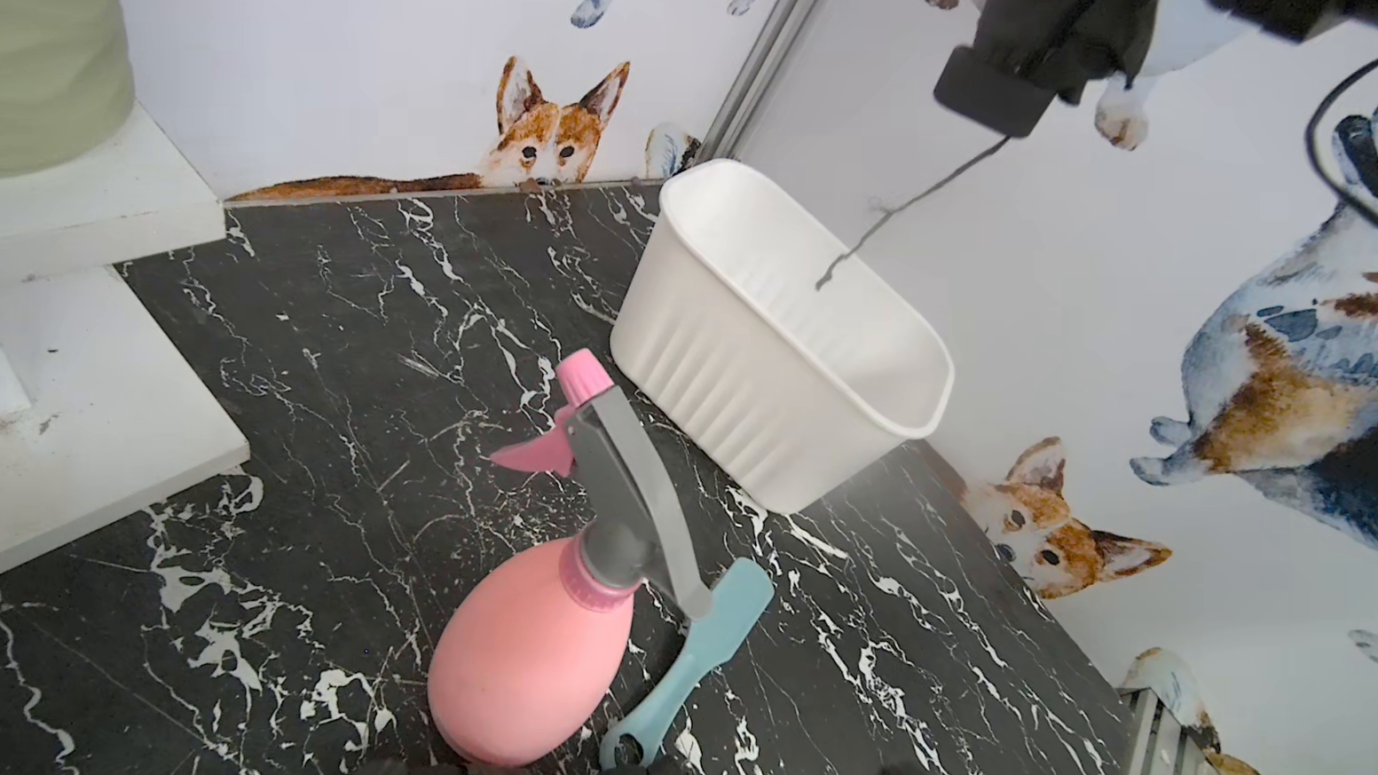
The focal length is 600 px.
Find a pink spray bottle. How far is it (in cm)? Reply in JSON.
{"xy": [531, 649], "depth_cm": 23.2}
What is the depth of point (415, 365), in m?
0.407
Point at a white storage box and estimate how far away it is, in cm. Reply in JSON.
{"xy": [797, 375], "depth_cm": 38.5}
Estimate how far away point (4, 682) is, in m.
0.238
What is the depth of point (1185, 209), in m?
0.482
